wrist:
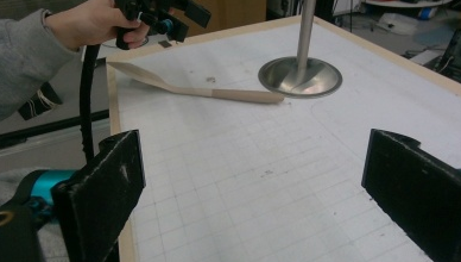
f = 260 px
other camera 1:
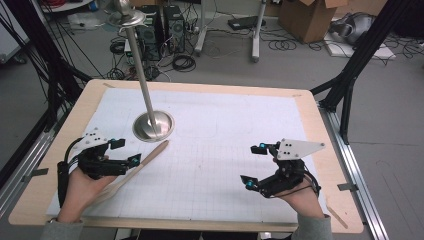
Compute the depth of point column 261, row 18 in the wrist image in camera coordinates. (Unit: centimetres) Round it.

Point column 261, row 18 in the wrist image sits 209 cm from the camera.

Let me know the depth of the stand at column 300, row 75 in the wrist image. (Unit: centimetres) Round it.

The stand at column 300, row 75 in the wrist image appears at a camera distance of 46 cm.

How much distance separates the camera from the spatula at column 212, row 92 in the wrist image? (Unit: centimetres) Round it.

The spatula at column 212, row 92 in the wrist image sits 44 cm from the camera.

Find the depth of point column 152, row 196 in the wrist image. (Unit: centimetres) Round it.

As far as I can tell, point column 152, row 196 in the wrist image is 29 cm from the camera.

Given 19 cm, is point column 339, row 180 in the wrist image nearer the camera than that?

No

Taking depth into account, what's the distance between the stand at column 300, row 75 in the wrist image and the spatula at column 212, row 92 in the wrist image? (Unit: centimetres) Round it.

Between the stand at column 300, row 75 in the wrist image and the spatula at column 212, row 92 in the wrist image, the distance is 16 cm.

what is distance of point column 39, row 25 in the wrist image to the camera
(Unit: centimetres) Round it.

The z-distance from the camera to point column 39, row 25 in the wrist image is 34 cm.

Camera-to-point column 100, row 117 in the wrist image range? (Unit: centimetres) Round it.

Measured from the camera, point column 100, row 117 in the wrist image is 149 cm away.

